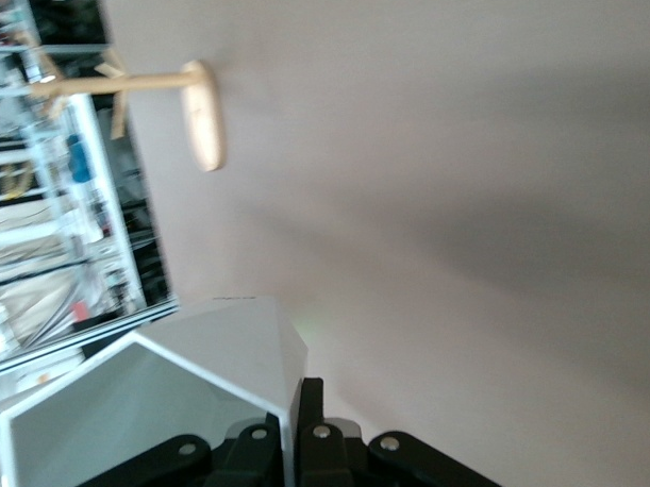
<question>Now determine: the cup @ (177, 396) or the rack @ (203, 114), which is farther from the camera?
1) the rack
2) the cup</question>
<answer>1) the rack</answer>
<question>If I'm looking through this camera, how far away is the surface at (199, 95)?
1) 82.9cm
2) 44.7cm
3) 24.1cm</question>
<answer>1) 82.9cm</answer>
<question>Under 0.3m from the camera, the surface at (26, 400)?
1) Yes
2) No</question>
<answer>1) Yes</answer>
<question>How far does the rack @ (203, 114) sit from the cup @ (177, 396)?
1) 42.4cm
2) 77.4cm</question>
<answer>2) 77.4cm</answer>
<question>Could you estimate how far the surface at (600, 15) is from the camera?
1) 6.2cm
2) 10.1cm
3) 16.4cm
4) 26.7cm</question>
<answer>4) 26.7cm</answer>
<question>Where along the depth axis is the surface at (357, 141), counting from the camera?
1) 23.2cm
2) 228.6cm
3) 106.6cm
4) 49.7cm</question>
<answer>4) 49.7cm</answer>
